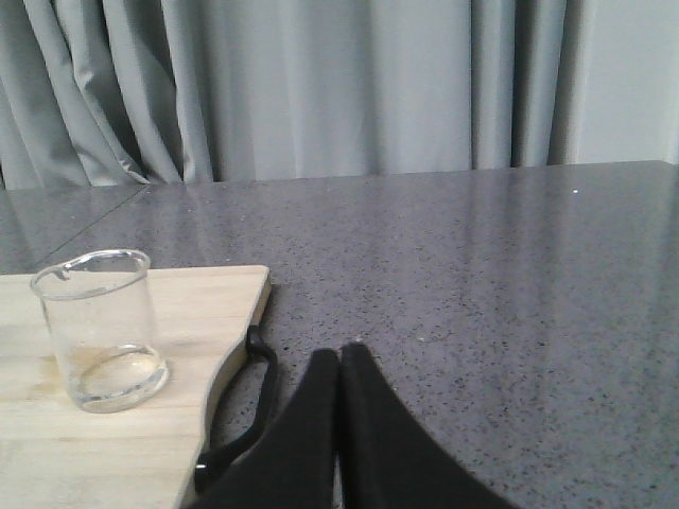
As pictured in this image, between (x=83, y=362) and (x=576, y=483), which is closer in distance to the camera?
(x=576, y=483)

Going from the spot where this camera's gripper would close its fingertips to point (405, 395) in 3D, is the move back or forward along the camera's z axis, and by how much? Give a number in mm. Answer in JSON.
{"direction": "forward", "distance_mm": 148}

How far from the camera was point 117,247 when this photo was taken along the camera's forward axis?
1.601ft

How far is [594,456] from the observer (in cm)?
22.1

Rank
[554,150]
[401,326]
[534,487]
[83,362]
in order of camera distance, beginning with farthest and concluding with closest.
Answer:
1. [554,150]
2. [401,326]
3. [83,362]
4. [534,487]

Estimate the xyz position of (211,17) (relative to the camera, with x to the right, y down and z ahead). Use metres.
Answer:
(-0.166, -0.285, 0.660)

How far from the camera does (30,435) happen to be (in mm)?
225

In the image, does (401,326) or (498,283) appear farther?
(498,283)

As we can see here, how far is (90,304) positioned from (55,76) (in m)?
0.534

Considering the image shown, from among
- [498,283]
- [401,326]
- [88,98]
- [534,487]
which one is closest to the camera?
[534,487]

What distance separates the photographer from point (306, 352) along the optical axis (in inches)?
12.01

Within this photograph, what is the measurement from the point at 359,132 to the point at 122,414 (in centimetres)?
50.7

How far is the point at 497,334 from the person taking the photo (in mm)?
313

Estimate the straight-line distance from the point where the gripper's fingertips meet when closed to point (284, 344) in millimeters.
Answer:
203

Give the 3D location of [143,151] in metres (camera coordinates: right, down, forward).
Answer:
(-0.263, -0.121, 0.688)

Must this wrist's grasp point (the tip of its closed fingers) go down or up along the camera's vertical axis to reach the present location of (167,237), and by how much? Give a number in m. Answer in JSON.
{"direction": "up", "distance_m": 0.038}

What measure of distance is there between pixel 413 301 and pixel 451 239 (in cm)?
12.4

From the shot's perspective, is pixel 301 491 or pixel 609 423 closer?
pixel 301 491

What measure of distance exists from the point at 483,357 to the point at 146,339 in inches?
7.02

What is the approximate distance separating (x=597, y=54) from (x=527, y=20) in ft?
0.305

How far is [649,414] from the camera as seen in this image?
0.795 feet

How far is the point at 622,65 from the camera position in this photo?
2.067 ft

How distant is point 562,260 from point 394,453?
372 mm

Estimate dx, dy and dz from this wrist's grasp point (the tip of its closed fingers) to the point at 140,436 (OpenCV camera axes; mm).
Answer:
(-86, 50, 103)

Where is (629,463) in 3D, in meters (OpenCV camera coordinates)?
(0.118, 0.091, 0.216)

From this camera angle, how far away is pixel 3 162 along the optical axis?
70.2cm

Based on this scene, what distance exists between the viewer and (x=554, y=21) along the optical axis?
24.23 inches
